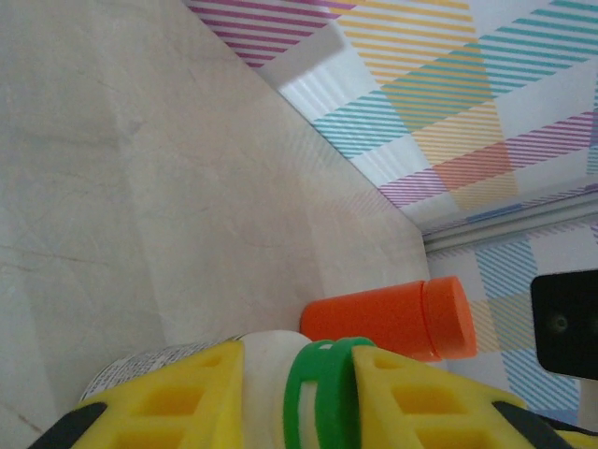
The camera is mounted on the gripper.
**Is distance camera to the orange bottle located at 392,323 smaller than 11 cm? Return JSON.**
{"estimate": false}

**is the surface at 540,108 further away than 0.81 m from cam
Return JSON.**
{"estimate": false}

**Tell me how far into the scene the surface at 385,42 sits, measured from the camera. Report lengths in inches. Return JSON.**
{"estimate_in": 12.0}

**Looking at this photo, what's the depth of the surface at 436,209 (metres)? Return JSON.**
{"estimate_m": 0.603}

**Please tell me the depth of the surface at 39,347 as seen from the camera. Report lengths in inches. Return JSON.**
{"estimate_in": 5.1}

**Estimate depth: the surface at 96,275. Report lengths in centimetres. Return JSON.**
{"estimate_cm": 15.3}

